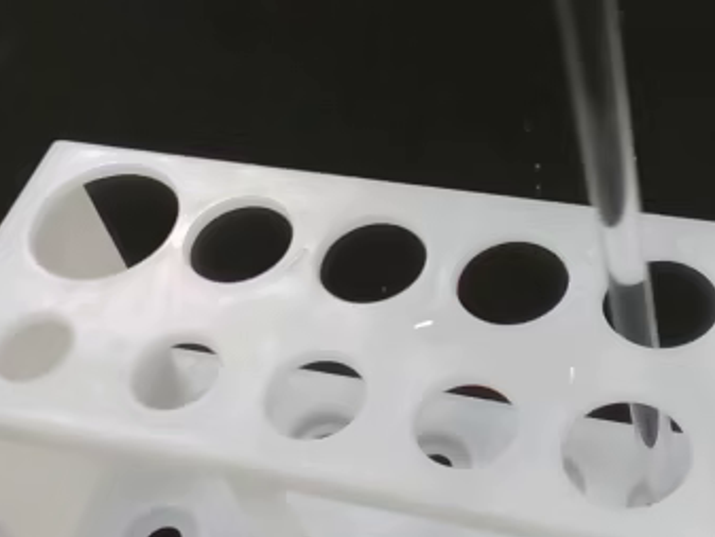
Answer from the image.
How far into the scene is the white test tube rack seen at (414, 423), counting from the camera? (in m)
0.231 m.
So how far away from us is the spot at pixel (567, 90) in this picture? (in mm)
406 mm.
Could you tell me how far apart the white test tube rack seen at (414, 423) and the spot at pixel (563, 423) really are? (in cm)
2.6 cm.
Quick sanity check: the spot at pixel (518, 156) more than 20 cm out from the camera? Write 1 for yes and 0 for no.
1
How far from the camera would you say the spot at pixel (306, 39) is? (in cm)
44.3 cm.
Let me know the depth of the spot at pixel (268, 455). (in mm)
230 mm.
